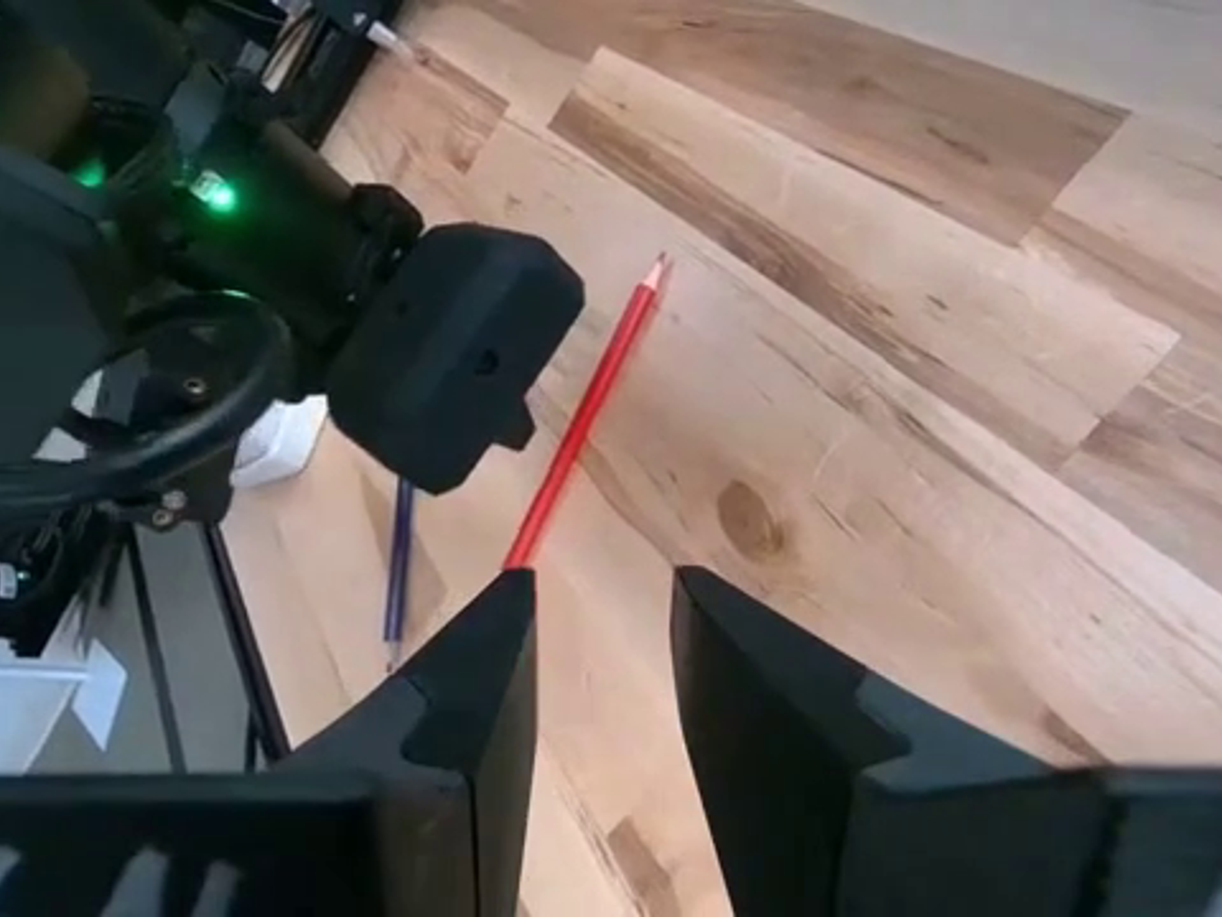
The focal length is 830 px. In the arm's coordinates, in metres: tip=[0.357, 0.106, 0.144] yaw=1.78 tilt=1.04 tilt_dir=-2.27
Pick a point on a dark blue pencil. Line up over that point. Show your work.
Dark blue pencil: at (403, 523)
Where the gripper would land: (1012, 695)
Error right in the picture ≈ -0.247 m
Error up in the picture ≈ 0.097 m
Picture right, in the arm's axes = (cos(yaw), sin(yaw)) = (cos(1.78), sin(1.78)) = (-0.208, 0.978)
Picture up, in the arm's axes = (-sin(yaw), cos(yaw)) = (-0.978, -0.208)
Move = error right × picture right + error up × picture up = -0.247 × (-0.208, 0.978) + 0.097 × (-0.978, -0.208) = (-0.043, -0.262) m
Target = tip + move = (0.357, 0.106) + (-0.043, -0.262) = (0.314, -0.156) m
Length of the move = √((-0.043)² + (-0.262)²) = 0.266 m
Lined up already (within 0.02 m)? 0.266 ≥ 0.02, so no
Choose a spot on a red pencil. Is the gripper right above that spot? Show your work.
Red pencil: at (647, 294)
Where the gripper would land: (1012, 695)
Error right in the picture ≈ -0.098 m
Error up in the picture ≈ 0.159 m
Picture right, in the arm's axes = (cos(yaw), sin(yaw)) = (cos(1.78), sin(1.78)) = (-0.208, 0.978)
Picture up, in the arm's axes = (-sin(yaw), cos(yaw)) = (-0.978, -0.208)
Move = error right × picture right + error up × picture up = -0.098 × (-0.208, 0.978) + 0.159 × (-0.978, -0.208) = (-0.135, -0.129) m
Target = tip + move = (0.357, 0.106) + (-0.135, -0.129) = (0.222, -0.023) m
Length of the move = √((-0.135)² + (-0.129)²) = 0.187 m
Lined up (within 0.02 m)? 0.187 ≥ 0.02, so no
